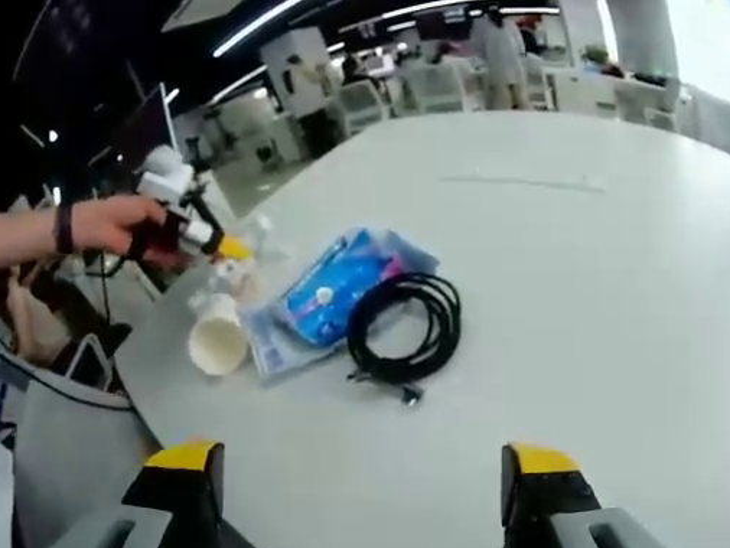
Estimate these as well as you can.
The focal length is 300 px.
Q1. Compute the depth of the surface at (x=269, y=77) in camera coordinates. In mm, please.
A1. 3690

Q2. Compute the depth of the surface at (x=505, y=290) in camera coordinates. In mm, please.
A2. 278

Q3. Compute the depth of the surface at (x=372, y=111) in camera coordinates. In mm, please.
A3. 2711

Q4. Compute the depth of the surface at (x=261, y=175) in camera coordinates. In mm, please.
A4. 3906

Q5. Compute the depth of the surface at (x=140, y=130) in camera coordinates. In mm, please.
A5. 512

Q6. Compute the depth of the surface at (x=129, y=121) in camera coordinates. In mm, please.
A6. 523

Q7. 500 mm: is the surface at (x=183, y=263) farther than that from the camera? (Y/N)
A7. N

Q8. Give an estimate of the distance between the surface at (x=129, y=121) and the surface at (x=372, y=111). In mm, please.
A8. 2584

